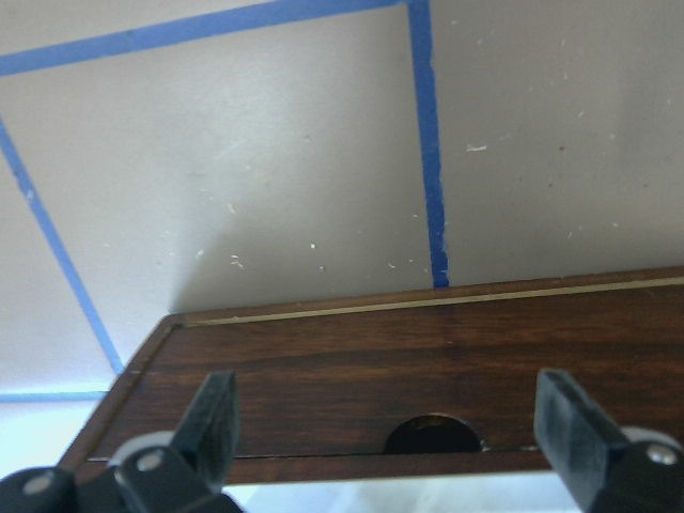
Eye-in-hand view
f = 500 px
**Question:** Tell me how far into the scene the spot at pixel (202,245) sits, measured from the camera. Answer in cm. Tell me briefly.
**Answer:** Along the camera's viewing axis, the spot at pixel (202,245) is 30.5 cm out.

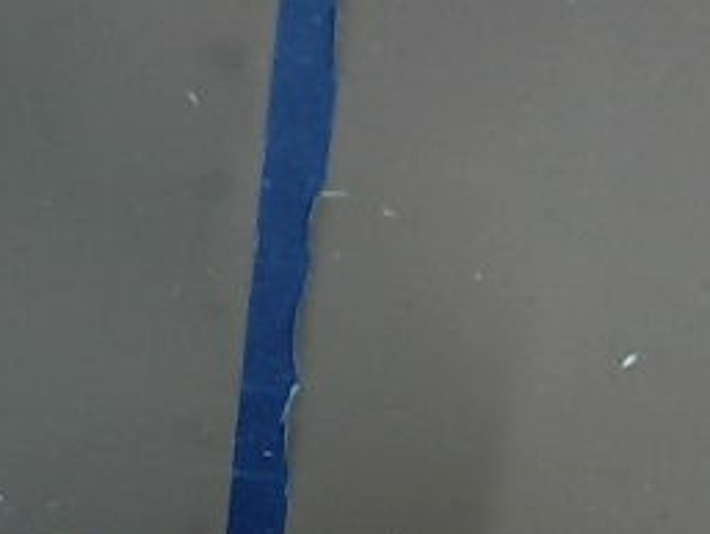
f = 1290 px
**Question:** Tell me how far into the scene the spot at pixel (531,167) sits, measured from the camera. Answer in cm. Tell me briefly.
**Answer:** Along the camera's viewing axis, the spot at pixel (531,167) is 19.7 cm out.

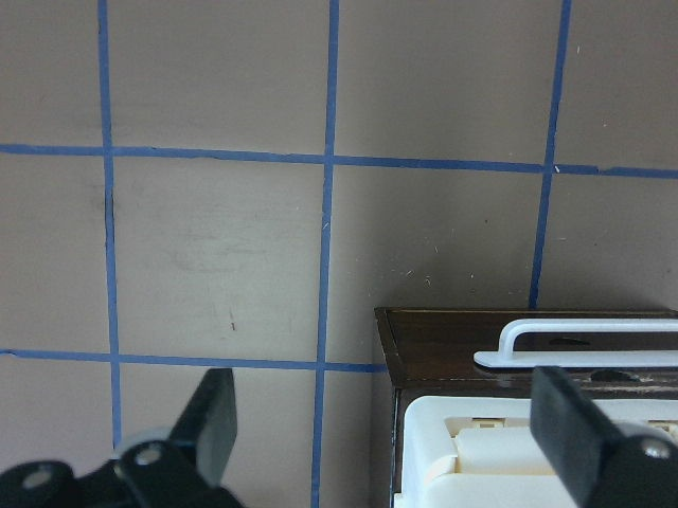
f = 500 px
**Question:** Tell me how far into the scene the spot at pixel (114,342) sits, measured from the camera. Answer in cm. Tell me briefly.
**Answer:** Along the camera's viewing axis, the spot at pixel (114,342) is 57.1 cm out.

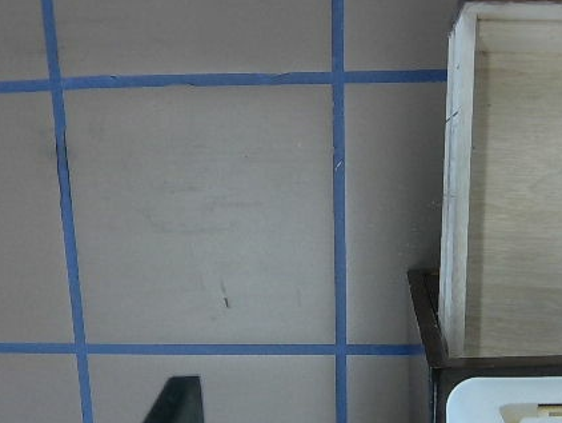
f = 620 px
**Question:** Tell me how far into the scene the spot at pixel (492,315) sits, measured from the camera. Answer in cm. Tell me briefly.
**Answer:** Along the camera's viewing axis, the spot at pixel (492,315) is 39.7 cm out.

